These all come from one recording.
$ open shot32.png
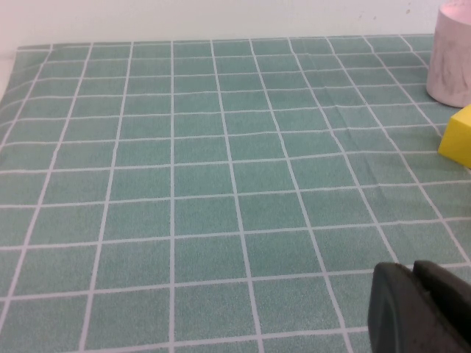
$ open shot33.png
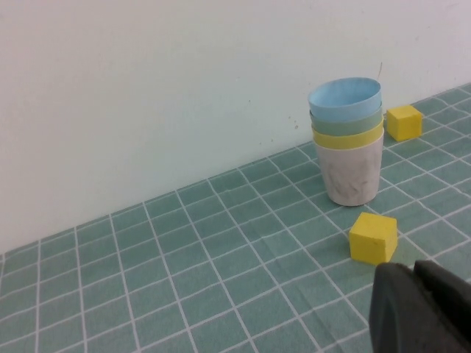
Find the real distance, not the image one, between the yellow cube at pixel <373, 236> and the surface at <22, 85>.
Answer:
42.4 centimetres
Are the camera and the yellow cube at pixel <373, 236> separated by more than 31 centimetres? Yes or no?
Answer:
yes
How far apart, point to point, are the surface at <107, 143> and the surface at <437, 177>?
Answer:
42.2 centimetres
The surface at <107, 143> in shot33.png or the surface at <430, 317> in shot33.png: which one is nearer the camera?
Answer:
the surface at <430, 317> in shot33.png
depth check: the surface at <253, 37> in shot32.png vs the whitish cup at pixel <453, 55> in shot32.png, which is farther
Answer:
the surface at <253, 37> in shot32.png
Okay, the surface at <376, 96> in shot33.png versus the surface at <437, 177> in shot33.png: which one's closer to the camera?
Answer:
the surface at <376, 96> in shot33.png
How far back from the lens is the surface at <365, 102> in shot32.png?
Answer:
45.8 centimetres
